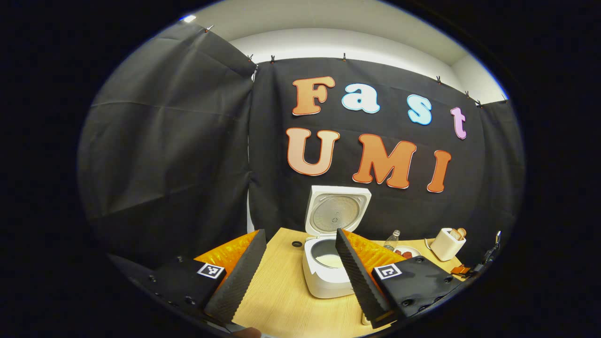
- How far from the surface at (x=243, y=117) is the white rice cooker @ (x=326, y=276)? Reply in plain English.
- Best guess: 40.8 in.
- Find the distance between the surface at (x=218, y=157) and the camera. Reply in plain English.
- Somewhere near 28.3 in.
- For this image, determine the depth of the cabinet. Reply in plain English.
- I don't see the cabinet anywhere in the frame.
